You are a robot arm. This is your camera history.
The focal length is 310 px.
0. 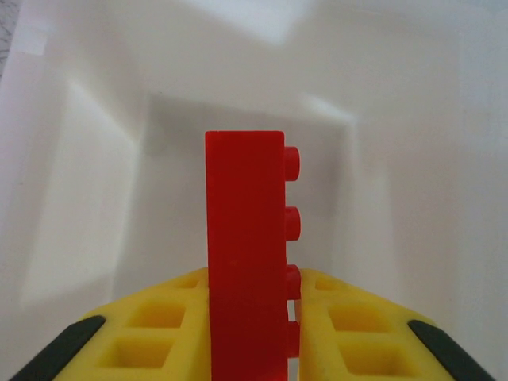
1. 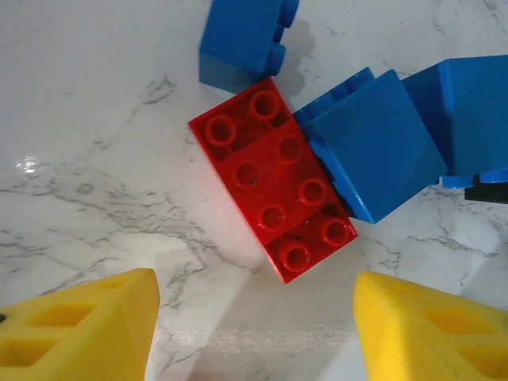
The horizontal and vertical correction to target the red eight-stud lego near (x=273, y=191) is one centimetre right and two centimetres up.
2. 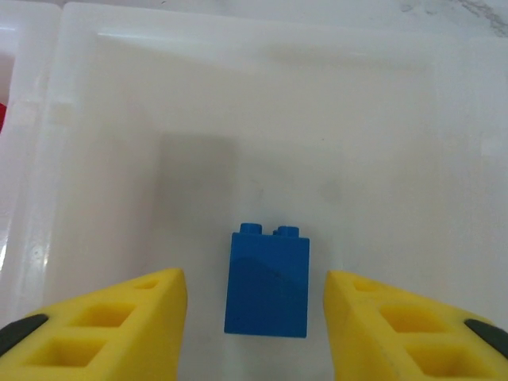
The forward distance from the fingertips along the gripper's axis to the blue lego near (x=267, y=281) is two centimetres.
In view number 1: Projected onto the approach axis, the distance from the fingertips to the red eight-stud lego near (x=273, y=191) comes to two centimetres.
